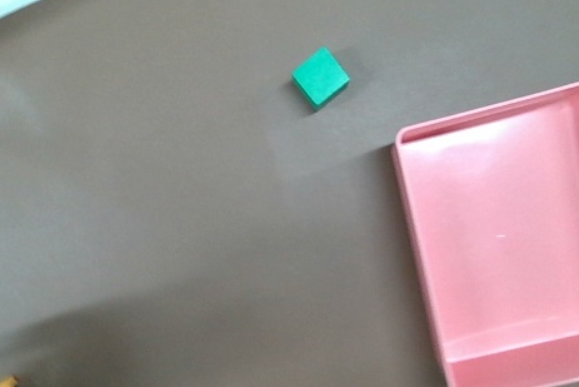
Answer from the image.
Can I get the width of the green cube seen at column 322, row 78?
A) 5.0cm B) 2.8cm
A)
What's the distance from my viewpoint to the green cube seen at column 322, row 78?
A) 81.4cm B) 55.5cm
B)
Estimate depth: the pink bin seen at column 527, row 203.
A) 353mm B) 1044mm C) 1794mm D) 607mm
D)
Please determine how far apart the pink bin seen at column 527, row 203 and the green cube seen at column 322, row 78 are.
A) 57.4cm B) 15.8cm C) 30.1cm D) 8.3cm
C)
